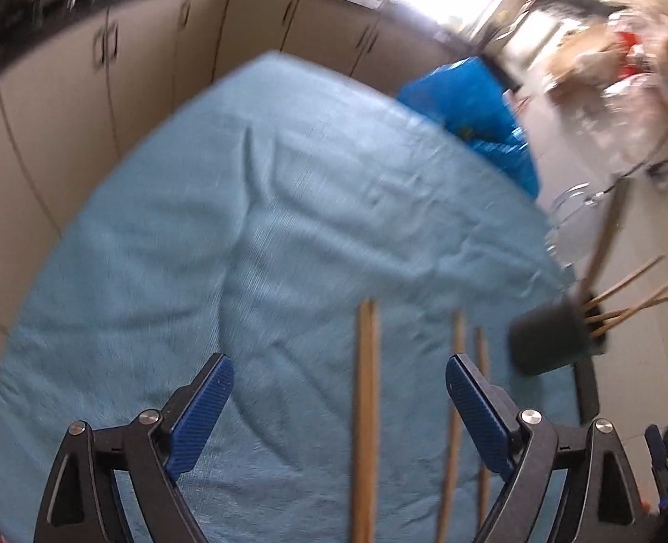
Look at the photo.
- What distance is the blue cloth near x=249, y=226 from the camera at in centimeters? Number only.
= 22
- please estimate depth for the dark cup near x=554, y=338
Report lengths in centimeters. Number only.
= 21
- What distance separates point x=252, y=182 from the camera in centimeters? Number only.
= 24
- What's the distance to point x=325, y=267 from the camera position in centimeters? Number only.
= 23
- Depth reading at point x=178, y=149 in centimeters? Number only.
= 23
- For this image, determine the depth of point x=415, y=307. Report lengths in centimeters. Number only.
= 24
- Estimate the camera's range to point x=420, y=497. Report lengths in centimeters. Number only.
= 16
- What's the camera depth reading for point x=206, y=55 in centimeters? Number only.
= 106
